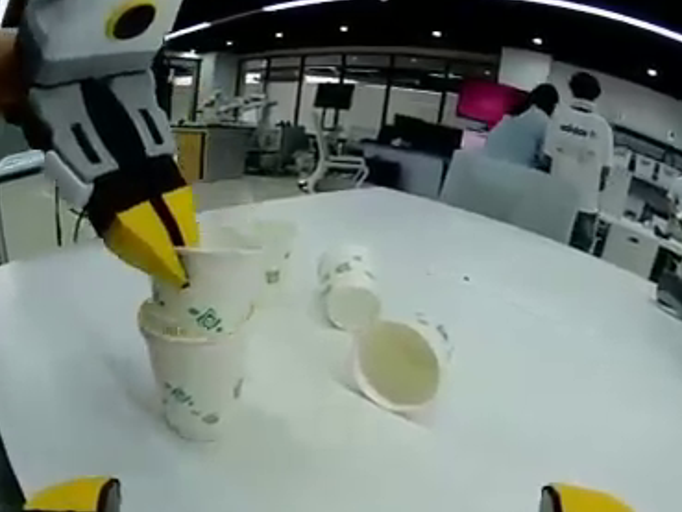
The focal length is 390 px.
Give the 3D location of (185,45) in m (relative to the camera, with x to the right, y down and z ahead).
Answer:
(-2.458, -3.511, 5.348)

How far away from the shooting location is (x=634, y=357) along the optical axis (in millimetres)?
429

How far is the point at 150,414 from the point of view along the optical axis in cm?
24.4

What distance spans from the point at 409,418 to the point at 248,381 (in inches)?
5.30

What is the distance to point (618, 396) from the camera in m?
0.340

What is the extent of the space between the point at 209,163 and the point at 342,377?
182.13 inches

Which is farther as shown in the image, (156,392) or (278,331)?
(278,331)

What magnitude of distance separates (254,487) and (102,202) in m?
0.185

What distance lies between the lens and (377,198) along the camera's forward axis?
3.777ft

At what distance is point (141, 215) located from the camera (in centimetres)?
17.3

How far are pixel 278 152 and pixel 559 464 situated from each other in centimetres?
521.3

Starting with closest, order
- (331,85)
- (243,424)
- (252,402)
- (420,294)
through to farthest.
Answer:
(243,424) → (252,402) → (420,294) → (331,85)

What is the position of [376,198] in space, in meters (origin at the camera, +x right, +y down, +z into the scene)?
(0.104, -0.170, 1.148)

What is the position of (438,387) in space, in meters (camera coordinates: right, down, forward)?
(0.074, 0.096, 0.272)

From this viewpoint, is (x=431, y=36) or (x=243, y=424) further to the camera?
(x=431, y=36)

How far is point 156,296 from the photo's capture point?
20.2cm

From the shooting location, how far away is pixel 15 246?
2.083 metres

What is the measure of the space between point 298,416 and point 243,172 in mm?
5008

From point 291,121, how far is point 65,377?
5579mm

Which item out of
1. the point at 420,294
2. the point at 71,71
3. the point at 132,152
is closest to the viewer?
the point at 71,71

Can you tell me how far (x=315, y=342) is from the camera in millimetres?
375

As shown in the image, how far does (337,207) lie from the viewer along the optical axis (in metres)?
0.955

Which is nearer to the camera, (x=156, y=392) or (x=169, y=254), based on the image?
(x=169, y=254)
